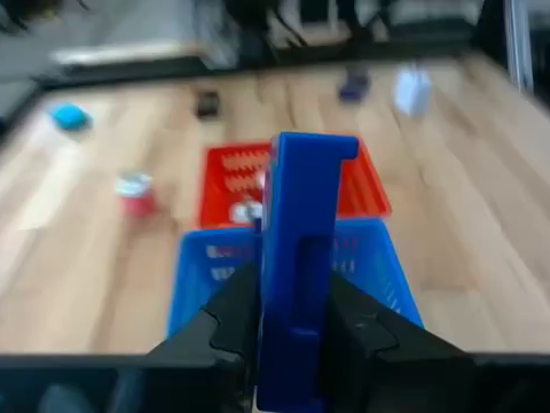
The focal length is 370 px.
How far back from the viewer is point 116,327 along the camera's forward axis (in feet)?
0.95

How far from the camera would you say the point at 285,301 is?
74 millimetres

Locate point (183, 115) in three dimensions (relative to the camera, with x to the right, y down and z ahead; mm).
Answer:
(-132, -131, 527)

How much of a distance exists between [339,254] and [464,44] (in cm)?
49.5

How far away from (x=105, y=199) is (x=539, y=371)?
427 mm

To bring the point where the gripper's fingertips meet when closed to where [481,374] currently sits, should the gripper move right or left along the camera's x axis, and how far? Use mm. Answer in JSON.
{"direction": "right", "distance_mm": 18}

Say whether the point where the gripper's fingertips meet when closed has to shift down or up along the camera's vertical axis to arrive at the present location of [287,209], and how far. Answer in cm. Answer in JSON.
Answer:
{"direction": "up", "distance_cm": 2.0}

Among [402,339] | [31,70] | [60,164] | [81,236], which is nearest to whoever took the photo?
[402,339]

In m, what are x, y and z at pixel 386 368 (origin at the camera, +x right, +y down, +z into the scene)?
(0.016, 0.024, 0.055)

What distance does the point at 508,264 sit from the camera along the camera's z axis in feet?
1.06

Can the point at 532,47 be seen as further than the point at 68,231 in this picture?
Yes

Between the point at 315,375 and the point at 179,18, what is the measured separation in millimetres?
3579

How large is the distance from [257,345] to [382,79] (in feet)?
1.86

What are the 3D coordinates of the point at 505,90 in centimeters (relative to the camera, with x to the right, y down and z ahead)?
(31.4, -15.9, 52.9)

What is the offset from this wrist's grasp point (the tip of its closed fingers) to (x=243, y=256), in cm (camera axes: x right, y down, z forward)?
(-2.8, 2.0, 18.6)

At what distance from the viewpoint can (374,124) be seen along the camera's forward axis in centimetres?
48.6

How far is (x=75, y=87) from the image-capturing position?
60.5 cm

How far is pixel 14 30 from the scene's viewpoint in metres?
3.06

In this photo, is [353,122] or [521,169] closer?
[521,169]

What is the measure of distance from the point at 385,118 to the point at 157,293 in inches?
14.07

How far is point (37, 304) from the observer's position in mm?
307

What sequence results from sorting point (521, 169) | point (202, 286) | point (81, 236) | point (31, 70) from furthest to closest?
point (31, 70) → point (521, 169) → point (81, 236) → point (202, 286)

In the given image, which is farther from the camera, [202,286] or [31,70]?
[31,70]

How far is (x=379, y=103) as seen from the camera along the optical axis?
1.708 ft

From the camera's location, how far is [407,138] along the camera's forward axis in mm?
460

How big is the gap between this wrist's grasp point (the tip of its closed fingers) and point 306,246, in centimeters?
3.8

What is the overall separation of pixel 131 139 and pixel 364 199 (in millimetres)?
324
